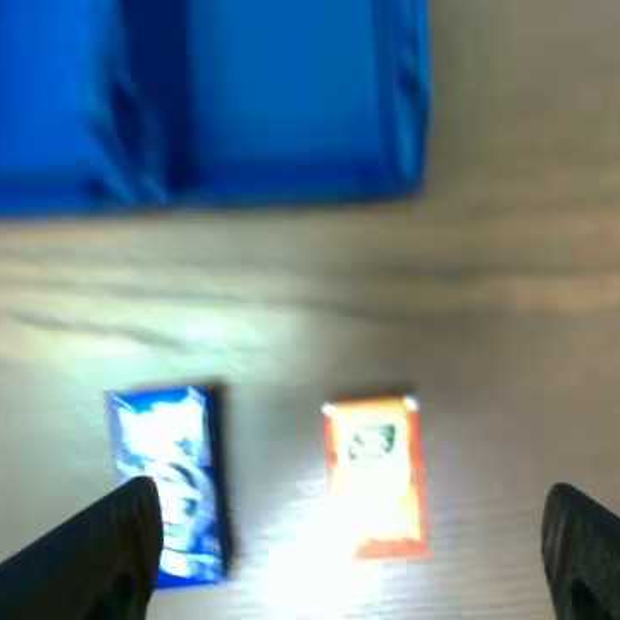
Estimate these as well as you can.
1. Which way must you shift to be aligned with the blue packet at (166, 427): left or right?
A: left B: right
A
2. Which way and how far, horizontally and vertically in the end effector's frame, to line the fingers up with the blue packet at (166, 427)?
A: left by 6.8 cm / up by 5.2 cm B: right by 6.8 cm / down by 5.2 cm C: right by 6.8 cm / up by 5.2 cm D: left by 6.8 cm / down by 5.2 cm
D
